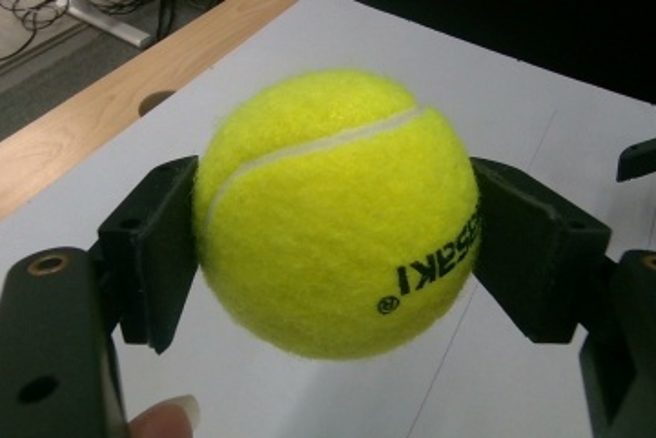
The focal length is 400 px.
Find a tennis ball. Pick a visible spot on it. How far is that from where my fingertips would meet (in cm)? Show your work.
Where the fingertips would meet: at (323, 201), depth: about 10.8 cm
Tennis ball: at (336, 223), depth: about 7.8 cm
Ahead = object depth - fingertip depth = 7.8 - 10.8 = -3.0 cm
Right of the fingertips: about 0.1 cm
Down from the fingertips: about 0.6 cm
Total distance = sqrt(ahead^2 + right^2 + down^2) = sqrt((-3.0)^2 + 0.1^2 + 0.6^2) = 3.1 cm
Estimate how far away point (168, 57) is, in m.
0.433
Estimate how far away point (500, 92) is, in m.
0.380
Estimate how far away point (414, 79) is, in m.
0.387
